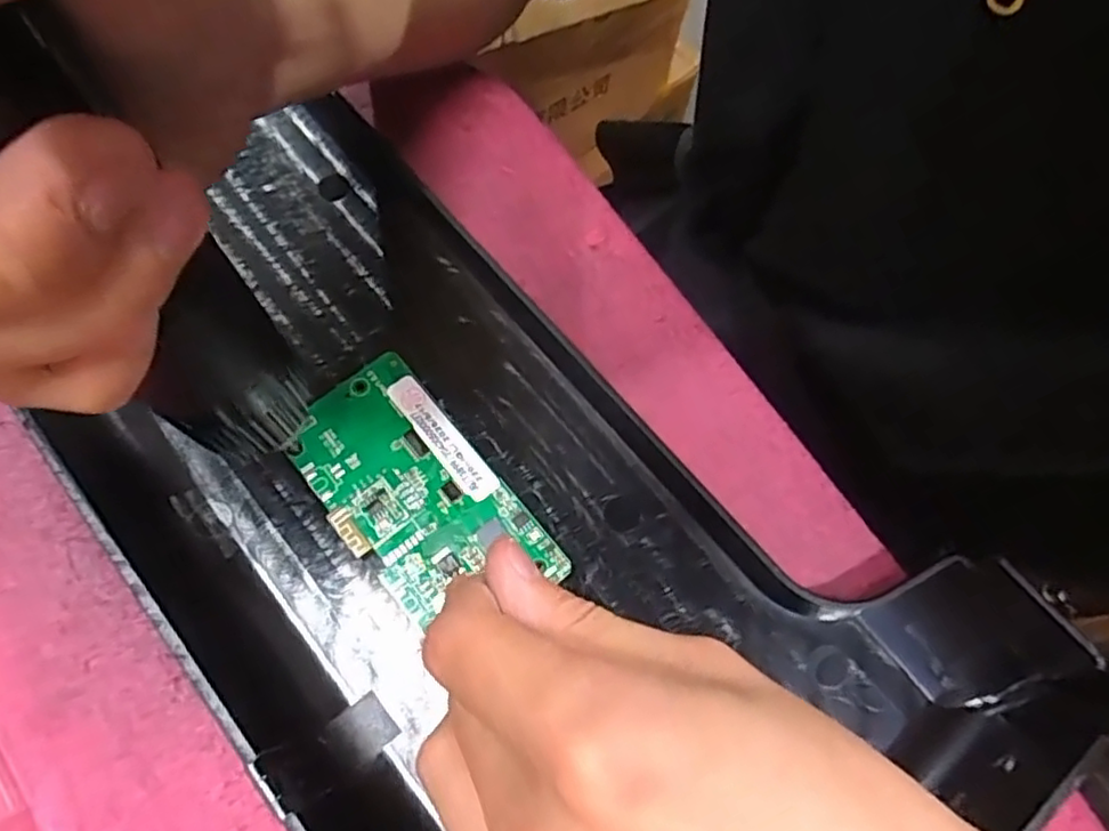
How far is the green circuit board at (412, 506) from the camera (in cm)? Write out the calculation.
Edges: (372, 361), (558, 584)
Real size ≈ 9.2 cm
Size in the image = √((558 − 372)² + (584 − 361)²) = 290 px
Focal length ≈ 720 px
Depth = focal length × real size / size in the image = 720 × 9.2 / 290 = 22.8 cm
